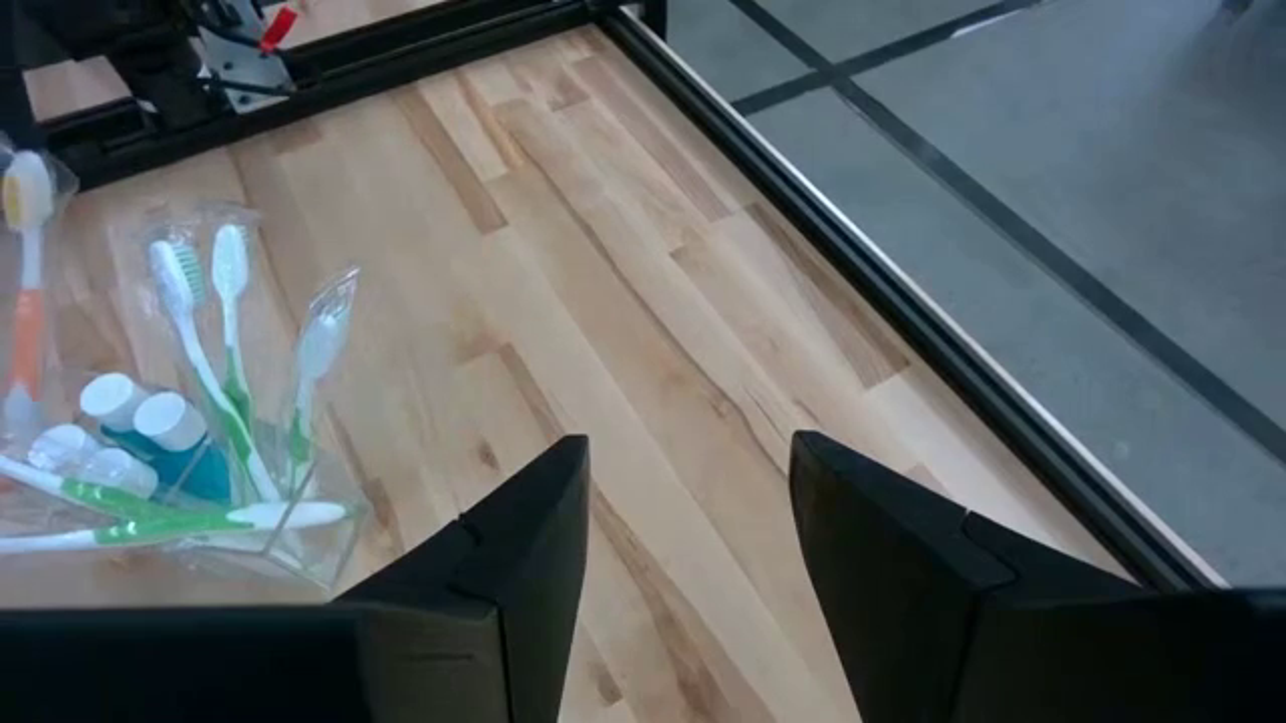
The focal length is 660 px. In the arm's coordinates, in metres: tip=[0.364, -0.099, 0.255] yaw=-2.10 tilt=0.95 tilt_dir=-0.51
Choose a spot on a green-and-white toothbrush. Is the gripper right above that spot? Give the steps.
Green-and-white toothbrush: at (230, 260)
Spot straight below the gripper: (678, 689)
Gap right in the picture ≈ -0.191 m
Gap up in the picture ≈ 0.147 m
Picture right, in the arm's axes = (cos(yaw), sin(yaw)) = (cos(-2.10), sin(-2.10)) = (-0.505, -0.863)
Picture up, in the arm's axes = (-sin(yaw), cos(yaw)) = (0.863, -0.505)
Move = gap right · picture right + gap up · picture up = -0.191 · (-0.505, -0.863) + 0.147 · (0.863, -0.505) = (0.223, 0.091) m
Goal = tip + move = (0.364, -0.099) + (0.223, 0.091) = (0.587, -0.008) m
Length of the move = √(0.223² + 0.091²) = 0.241 m
Lined up (within 0.02 m)? 0.241 ≥ 0.02, so no
